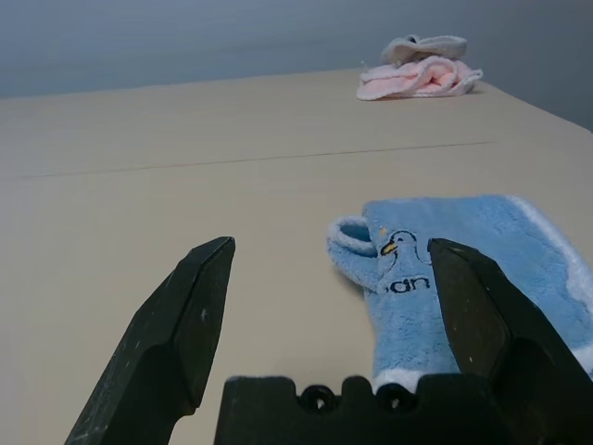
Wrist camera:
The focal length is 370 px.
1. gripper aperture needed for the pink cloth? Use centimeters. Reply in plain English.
Close to 6.1 centimeters.
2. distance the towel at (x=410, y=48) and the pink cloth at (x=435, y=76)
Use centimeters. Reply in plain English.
I'd say 6.8 centimeters.
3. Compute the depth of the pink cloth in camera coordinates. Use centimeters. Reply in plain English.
I'd estimate 63.2 centimeters.
